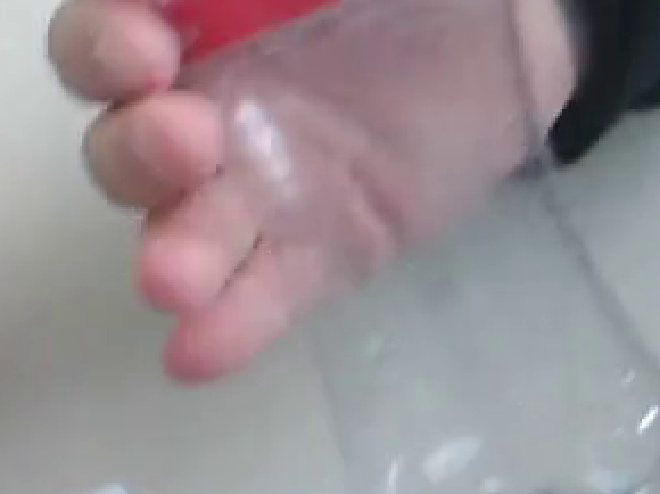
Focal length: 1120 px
which farther point column 99, row 445 vs point column 80, row 51:
point column 99, row 445
point column 256, row 215-point column 94, row 445 closer to camera:
point column 256, row 215
point column 358, row 440 or point column 237, row 28 farther away:
point column 358, row 440
range to point column 617, row 376:
404 millimeters
